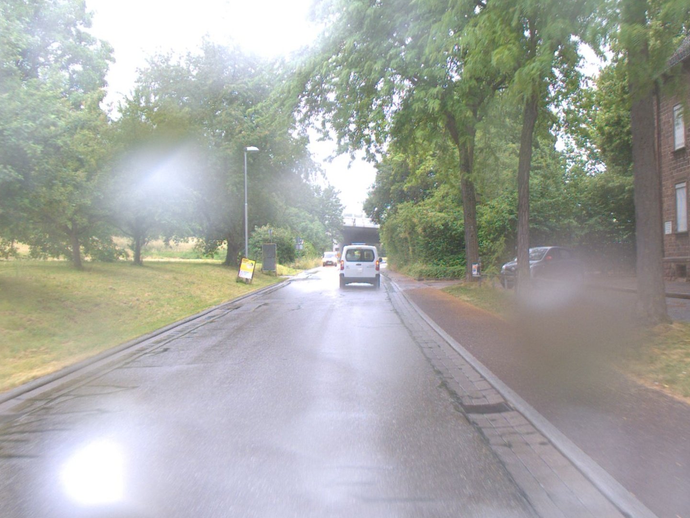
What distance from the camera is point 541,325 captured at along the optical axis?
1400 cm

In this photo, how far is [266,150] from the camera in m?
41.0

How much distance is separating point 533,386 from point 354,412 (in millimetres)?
2262

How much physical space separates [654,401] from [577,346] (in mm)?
3830

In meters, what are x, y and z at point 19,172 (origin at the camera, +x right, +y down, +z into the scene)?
(-6.42, -1.63, 15.59)

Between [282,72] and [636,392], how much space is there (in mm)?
18220

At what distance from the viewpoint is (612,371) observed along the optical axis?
362 inches

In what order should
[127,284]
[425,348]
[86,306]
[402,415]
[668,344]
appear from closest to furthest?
[402,415]
[668,344]
[425,348]
[86,306]
[127,284]

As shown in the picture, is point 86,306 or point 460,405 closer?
point 460,405

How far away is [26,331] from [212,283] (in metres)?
17.8

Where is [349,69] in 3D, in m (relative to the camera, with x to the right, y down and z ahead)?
(0.11, -4.34, 18.58)

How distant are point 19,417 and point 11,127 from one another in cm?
838

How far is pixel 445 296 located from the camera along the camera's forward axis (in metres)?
24.0

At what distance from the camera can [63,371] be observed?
10.5 m

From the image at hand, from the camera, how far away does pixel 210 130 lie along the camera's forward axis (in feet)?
135

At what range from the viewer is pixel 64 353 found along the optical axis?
12234 millimetres

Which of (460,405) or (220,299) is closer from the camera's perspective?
(460,405)

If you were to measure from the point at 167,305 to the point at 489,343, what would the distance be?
11.0 m

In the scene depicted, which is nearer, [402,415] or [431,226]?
[402,415]

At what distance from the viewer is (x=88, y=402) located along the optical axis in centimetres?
831

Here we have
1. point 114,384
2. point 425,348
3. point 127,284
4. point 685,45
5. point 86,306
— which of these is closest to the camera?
point 685,45

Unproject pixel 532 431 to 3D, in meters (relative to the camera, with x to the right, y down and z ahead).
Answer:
(1.60, 1.40, 6.58)

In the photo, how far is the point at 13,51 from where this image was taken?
51.2 feet
